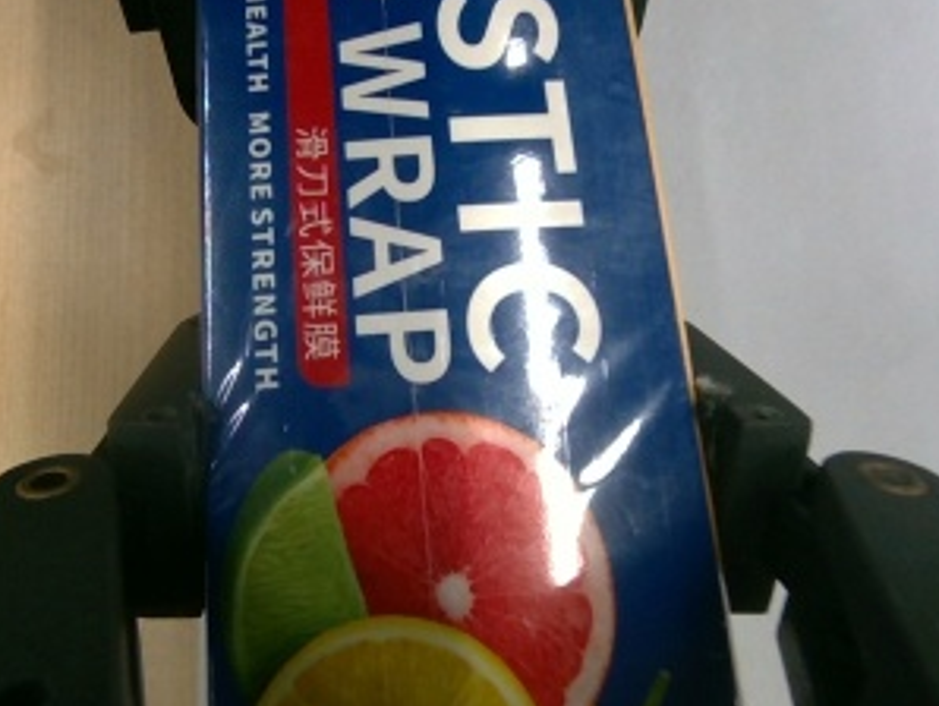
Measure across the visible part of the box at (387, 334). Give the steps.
Real size ≈ 4.4 cm
Opposite edges: (207, 338), (679, 330)
Size in the image = √((679 − 207)² + (338 − 330)²) = 472 px
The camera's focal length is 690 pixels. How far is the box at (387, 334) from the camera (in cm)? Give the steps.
Distance = focal length × real size / size in the image = 690 × 4.4 / 472 = 6.4 cm
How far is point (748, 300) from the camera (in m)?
0.17
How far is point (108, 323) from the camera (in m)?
0.18
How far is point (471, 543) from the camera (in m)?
0.06
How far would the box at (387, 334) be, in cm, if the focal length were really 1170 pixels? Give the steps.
Distance = focal length × real size / size in the image = 1170 × 4.4 / 472 = 10.9 cm
